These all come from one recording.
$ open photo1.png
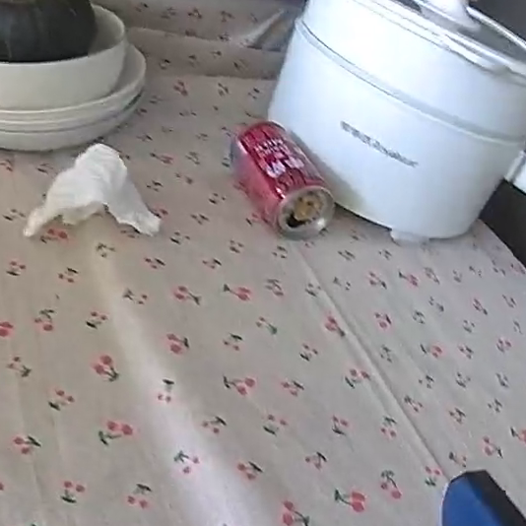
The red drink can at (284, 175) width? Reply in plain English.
Probably around 2.1 inches.

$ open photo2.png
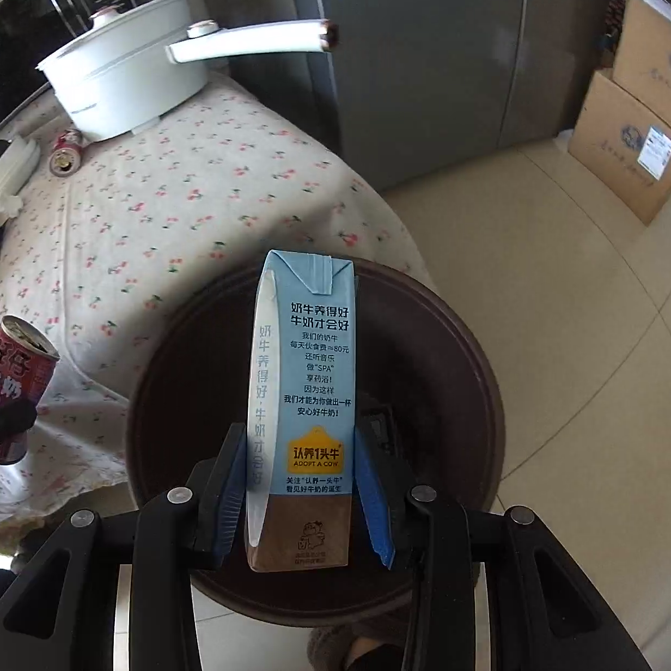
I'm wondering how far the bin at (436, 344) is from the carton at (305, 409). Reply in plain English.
6.1 inches

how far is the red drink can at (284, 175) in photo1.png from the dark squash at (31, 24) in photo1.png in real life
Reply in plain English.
The distance is about 8.4 inches.

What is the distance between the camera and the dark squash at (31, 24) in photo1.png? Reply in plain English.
Estimated at 15.5 inches.

